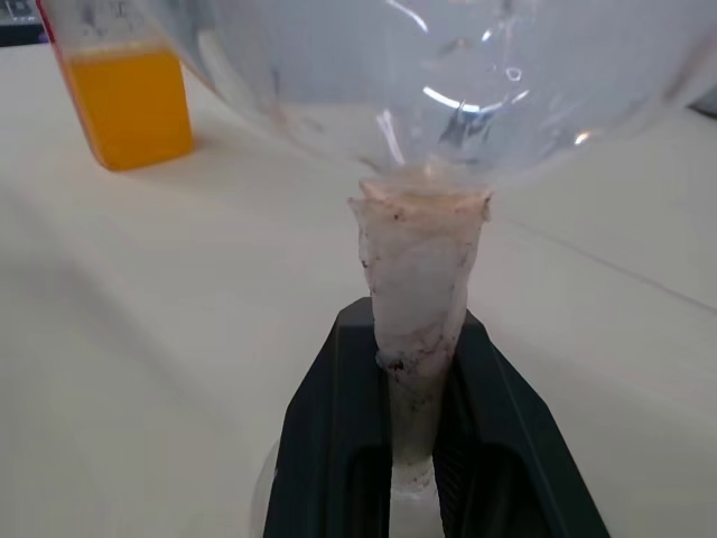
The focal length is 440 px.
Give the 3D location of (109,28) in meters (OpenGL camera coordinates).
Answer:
(-0.125, 0.123, -0.225)

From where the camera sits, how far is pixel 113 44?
22.8 centimetres

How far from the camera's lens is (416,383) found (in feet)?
0.21

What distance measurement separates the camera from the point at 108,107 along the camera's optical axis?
0.784 feet

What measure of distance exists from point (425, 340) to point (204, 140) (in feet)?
0.89

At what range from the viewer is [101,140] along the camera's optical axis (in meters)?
0.25

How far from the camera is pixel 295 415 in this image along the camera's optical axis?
0.06m

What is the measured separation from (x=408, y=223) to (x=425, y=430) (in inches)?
1.39

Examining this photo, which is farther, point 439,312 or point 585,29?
point 585,29

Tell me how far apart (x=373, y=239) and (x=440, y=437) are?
0.113 feet

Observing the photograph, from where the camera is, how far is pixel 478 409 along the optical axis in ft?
0.20

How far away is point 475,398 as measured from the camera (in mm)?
62

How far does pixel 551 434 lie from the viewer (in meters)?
0.06

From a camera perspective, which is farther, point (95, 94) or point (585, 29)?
point (95, 94)

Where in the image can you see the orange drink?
(128, 102)

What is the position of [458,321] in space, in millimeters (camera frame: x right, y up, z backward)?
(15, -7, -63)

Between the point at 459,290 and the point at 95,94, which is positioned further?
the point at 95,94

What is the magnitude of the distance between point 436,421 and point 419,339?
0.02 meters
